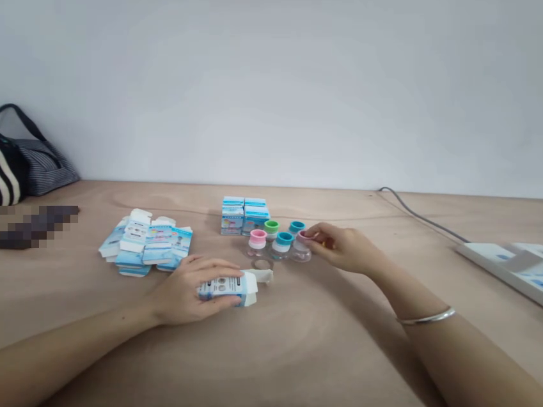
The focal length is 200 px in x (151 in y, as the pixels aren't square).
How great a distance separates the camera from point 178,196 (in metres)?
0.547

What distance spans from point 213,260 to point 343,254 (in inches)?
6.98

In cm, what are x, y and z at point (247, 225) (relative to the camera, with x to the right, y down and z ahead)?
(-5.0, 5.9, 41.5)

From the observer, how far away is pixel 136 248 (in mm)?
296

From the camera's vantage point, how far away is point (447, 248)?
508mm

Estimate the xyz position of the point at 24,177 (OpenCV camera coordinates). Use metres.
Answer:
(-0.595, -0.083, 0.385)

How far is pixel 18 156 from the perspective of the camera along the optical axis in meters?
0.367

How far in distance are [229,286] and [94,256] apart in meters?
0.270

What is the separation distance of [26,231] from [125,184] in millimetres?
302

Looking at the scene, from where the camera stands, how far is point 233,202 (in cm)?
42.5

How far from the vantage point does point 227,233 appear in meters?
0.419

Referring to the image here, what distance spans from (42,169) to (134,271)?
46.0 centimetres

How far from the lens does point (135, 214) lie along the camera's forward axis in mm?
357

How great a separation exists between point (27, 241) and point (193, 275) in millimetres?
410

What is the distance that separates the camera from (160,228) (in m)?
0.360

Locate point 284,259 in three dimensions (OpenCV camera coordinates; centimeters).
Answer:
(2.0, 13.4, 38.5)

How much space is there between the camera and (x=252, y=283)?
11.15 inches
